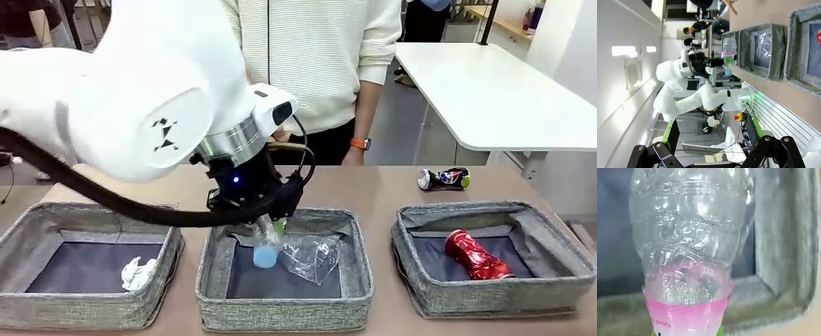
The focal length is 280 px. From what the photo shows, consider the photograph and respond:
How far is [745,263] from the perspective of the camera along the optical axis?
33.8 cm

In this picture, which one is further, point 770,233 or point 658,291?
point 770,233

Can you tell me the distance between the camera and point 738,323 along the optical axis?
29.1 centimetres

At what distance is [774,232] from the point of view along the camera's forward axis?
0.328 metres

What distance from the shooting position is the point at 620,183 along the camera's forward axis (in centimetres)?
28.0

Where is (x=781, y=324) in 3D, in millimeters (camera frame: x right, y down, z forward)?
(76, 75, 283)

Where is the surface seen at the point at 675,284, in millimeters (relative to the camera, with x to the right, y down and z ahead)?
(-13, 12, 105)

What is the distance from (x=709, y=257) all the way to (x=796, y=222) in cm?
21.7

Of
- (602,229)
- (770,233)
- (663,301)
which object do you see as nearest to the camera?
(663,301)

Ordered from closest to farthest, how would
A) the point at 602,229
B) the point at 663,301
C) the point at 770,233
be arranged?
the point at 663,301 → the point at 602,229 → the point at 770,233

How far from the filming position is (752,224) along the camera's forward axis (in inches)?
12.97

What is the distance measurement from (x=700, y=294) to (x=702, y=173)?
0.046 metres

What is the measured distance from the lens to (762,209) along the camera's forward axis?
0.329m

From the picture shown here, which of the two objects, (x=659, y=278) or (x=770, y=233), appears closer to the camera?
(x=659, y=278)

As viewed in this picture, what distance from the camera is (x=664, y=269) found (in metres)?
0.106

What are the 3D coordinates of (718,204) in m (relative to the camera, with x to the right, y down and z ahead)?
(0.004, -0.018, 0.108)

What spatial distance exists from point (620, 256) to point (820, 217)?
0.709 ft

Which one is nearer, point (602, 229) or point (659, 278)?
point (659, 278)

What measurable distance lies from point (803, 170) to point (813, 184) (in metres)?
0.018

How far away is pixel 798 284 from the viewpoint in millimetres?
309

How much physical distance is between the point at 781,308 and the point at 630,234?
0.187 metres

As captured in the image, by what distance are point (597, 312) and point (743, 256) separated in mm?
182

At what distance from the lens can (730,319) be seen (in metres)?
0.303
